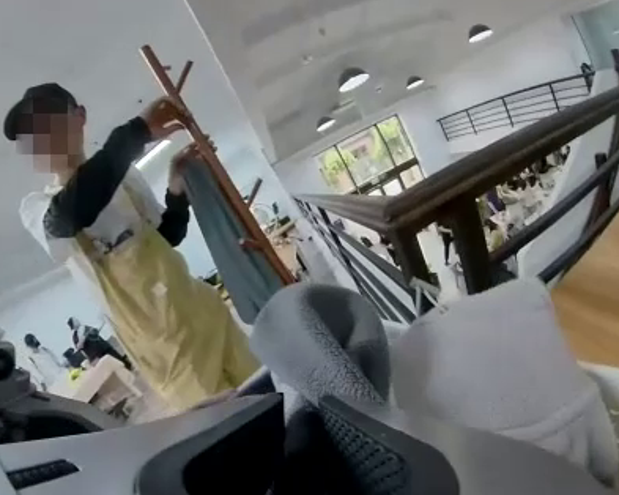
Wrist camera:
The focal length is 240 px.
Could you estimate how far the spot at pixel (x=460, y=218) is from the camera?
Options: 43 cm | 91 cm
Answer: 43 cm
how far behind the spot at pixel (x=271, y=287), depth-wise, is the spot at pixel (x=339, y=136)?
Options: 112 cm | 55 cm | 469 cm | 229 cm
Answer: 469 cm
Report the depth value at the spot at pixel (x=115, y=268).
Options: 48 cm | 69 cm
Answer: 48 cm
Does the spot at pixel (x=159, y=353) fall at a range of less than 100 cm from the camera?
Options: No | Yes
Answer: Yes
Looking at this photo, would you say the spot at pixel (x=361, y=182) is nearer to the camera than the spot at pixel (x=103, y=394)?
Options: Yes | No
Answer: No
